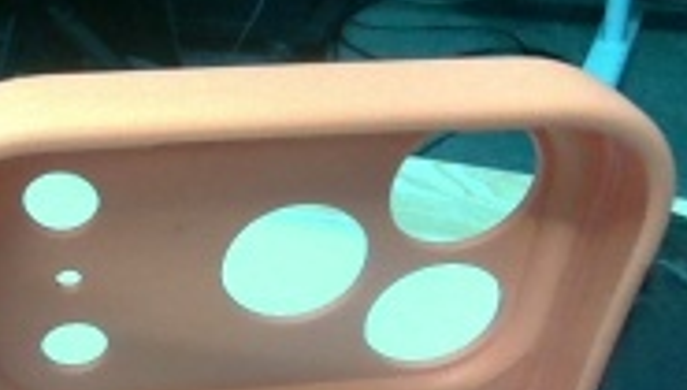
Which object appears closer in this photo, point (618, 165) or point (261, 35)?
point (618, 165)

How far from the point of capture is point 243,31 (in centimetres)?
157.1

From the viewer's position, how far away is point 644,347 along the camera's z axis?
0.091 m

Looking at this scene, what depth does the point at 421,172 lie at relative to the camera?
18.67 inches

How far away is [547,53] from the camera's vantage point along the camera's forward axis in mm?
1706

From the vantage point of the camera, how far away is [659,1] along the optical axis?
5.985 ft

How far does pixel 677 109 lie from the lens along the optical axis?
1.538m

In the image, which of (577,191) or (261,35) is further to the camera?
(261,35)

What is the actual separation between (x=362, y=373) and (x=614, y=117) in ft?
0.128

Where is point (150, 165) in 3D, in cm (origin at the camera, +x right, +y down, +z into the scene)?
(-1.9, -0.3, 7.6)

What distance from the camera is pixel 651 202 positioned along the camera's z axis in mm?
82

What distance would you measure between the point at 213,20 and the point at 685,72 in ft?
2.851

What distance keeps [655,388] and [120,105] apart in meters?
0.062

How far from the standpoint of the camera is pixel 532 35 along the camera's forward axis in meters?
1.768

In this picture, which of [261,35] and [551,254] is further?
[261,35]

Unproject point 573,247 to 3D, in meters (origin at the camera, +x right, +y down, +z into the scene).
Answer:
(0.023, 0.005, 0.090)

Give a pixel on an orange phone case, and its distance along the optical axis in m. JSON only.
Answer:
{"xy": [269, 369], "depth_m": 0.091}

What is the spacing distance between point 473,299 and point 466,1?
63.71 inches
